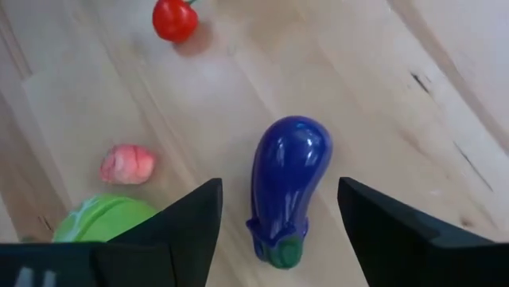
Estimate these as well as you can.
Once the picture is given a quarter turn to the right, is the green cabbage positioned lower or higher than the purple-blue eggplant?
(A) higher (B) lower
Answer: A
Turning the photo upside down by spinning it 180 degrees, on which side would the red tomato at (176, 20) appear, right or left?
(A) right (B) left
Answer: A
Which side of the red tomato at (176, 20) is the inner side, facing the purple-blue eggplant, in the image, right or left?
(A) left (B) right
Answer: B
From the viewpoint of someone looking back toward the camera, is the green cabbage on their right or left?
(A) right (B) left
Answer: A
